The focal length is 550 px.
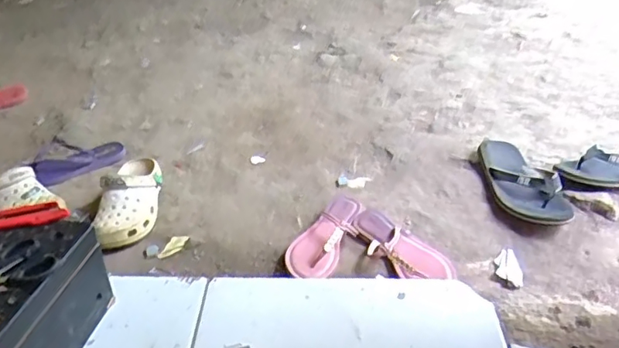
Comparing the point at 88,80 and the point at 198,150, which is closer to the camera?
the point at 198,150

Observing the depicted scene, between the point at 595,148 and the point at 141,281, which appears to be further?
the point at 595,148

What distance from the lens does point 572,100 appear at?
54.05 inches

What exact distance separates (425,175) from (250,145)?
0.41 meters

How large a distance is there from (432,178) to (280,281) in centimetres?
44.9

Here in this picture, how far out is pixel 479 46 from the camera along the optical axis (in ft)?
5.52

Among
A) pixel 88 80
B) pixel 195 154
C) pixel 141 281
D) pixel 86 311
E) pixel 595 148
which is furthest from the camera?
pixel 88 80

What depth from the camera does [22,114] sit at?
4.931ft

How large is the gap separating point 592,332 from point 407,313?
0.787 feet

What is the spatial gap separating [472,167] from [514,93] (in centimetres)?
36.8

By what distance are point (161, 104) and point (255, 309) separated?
880 millimetres

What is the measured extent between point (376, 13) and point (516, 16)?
576 mm

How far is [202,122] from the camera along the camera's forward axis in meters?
1.40

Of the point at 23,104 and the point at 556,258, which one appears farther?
the point at 23,104

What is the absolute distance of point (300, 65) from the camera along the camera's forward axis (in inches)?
63.05

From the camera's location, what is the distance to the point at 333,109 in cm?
141.2

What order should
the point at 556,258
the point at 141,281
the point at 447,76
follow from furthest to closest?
1. the point at 447,76
2. the point at 556,258
3. the point at 141,281

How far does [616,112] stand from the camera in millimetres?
1286

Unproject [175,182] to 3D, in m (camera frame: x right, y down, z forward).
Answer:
(-0.280, 0.017, 1.155)

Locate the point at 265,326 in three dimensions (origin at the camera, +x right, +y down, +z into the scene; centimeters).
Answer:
(-5.7, 19.9, 72.2)

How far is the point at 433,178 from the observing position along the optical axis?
110.3 cm

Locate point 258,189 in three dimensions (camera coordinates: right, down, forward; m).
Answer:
(-0.105, 0.033, 1.145)

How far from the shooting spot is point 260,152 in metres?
1.25
